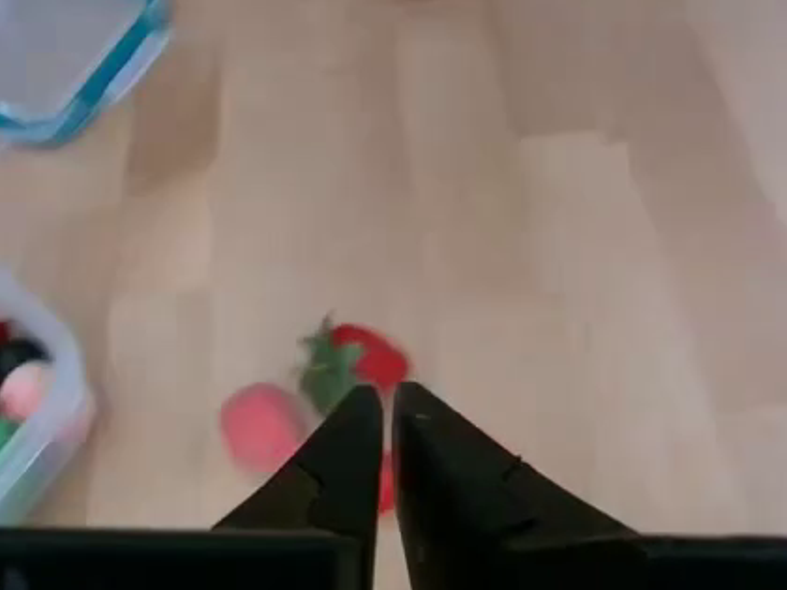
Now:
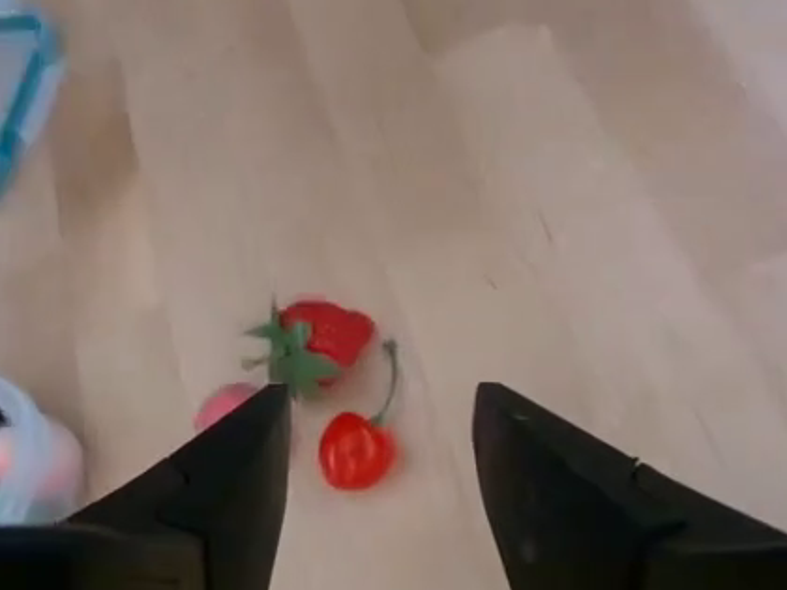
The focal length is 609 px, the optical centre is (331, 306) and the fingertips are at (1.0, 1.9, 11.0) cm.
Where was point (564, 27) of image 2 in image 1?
[643, 148]
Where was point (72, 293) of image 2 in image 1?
[121, 251]
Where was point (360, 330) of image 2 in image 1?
[398, 365]
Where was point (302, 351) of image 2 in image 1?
[347, 371]
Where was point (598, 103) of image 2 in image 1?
[657, 226]
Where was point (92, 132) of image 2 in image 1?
[182, 105]
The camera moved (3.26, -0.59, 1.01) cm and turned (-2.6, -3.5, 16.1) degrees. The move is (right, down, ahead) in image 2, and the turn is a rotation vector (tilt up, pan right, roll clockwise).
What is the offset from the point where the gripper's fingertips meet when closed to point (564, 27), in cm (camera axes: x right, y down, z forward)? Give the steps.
In image 1: (643, 148)
Lens distortion: small
With the camera's turn undone = (643, 148) rotated by (2.6, 3.5, -16.1) degrees = (633, 23)
Parallax in x = 633 − 564 = 69 px
Pixels from centre = 633 − 331 = 302 px
Depth = (focal length × move right − pixels from centre × move ahead) / parallax = (609 × 3.26 − 302 × 1.01) / 69 = (1985.34 − 305.02) / 69 = 1680.32 / 69 = 24.4 cm
Right of the camera ≈ 9.4 cm
Down from the camera ≈ -11.3 cm
From the fingertips = (right, down, depth) − fingertips = (9.4, -11.3, 24.4) − (1.0, 1.9, 11.0) = (8.4, -13.2, 13.4) cm
Would closing now pinch that exact spot? no
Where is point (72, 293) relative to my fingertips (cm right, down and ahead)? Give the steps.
In image 1: (121, 251)
Lens distortion: small
With the camera's turn undone = (121, 251) rotated by (2.6, 3.5, -16.1) degrees = (150, 279)
Parallax in x = 150 − 72 = 78 px
Pixels from centre = 150 − 331 = -181 px
Depth = (focal length × move right − pixels from centre × move ahead) / parallax = (609 × 3.26 − (-181) × 1.01) / 78 = (1985.34 − (-182.81)) / 78 = 2168.15 / 78 = 27.8 cm
Right of the camera = (x − centre x) × depth / focal length = (72 − 331) × 27.8 / 609 = -11.8 cm
Down from the camera = (y − centre y) × depth / focal length = (293 − 306) × 27.8 / 609 = -0.6 cm
From the fingertips = (right, down, depth) − fingertips = (-11.8, -0.6, 27.8) − (1.0, 1.9, 11.0) = (-12.8, -2.5, 16.8) cm
Would closing now pinch that exact spot? no
